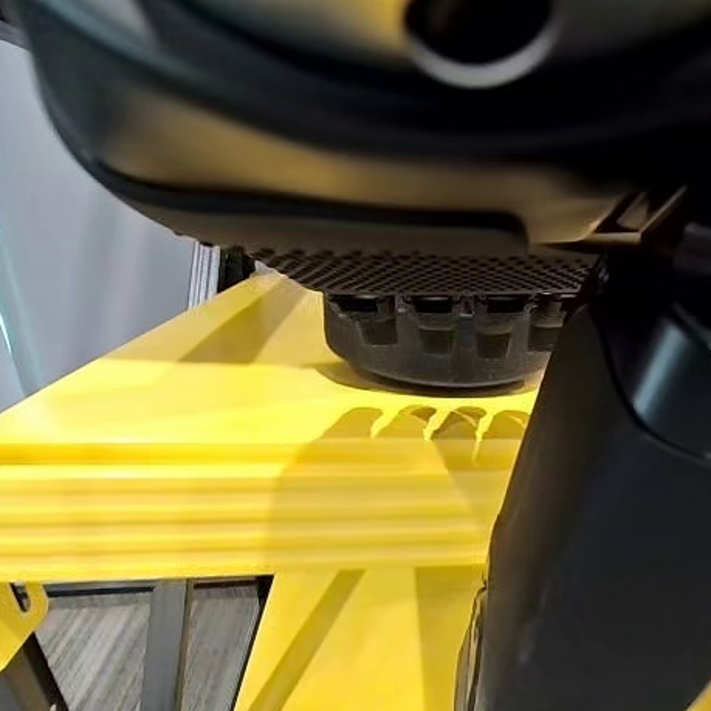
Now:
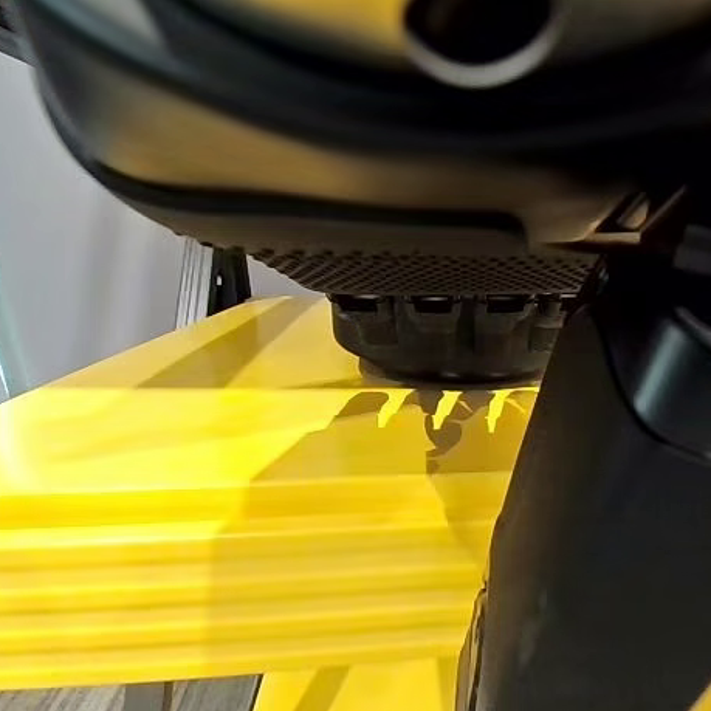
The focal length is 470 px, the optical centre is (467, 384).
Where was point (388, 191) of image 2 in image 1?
on the gripper
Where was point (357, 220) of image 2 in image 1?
on the gripper
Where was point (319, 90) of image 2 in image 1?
on the gripper
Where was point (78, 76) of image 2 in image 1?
on the gripper
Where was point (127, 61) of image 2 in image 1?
on the gripper
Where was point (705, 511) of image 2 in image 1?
on the gripper
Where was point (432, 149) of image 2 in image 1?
on the gripper
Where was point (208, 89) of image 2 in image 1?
on the gripper
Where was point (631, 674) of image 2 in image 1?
on the gripper
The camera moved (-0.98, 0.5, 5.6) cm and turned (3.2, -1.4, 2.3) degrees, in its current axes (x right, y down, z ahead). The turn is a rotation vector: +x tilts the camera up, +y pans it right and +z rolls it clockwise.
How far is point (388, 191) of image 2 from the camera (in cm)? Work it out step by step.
Same point in image 1: it moves with the camera, so can't triangulate
Depth ≈ 6.0 cm
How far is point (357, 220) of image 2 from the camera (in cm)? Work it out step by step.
Same point in image 1: it moves with the camera, so can't triangulate
Depth ≈ 6.6 cm
